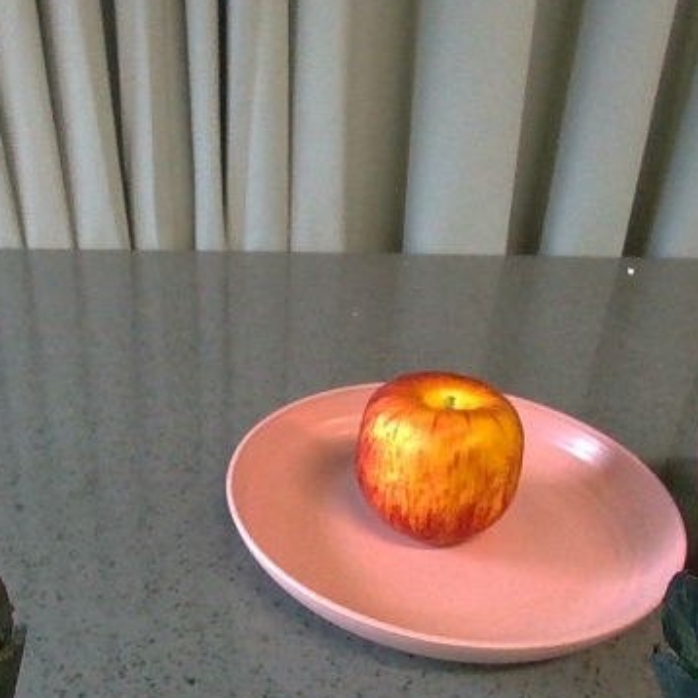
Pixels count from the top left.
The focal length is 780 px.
Question: Does the apple fit in 87mm of space side to side? (Y/N)
Answer: Y

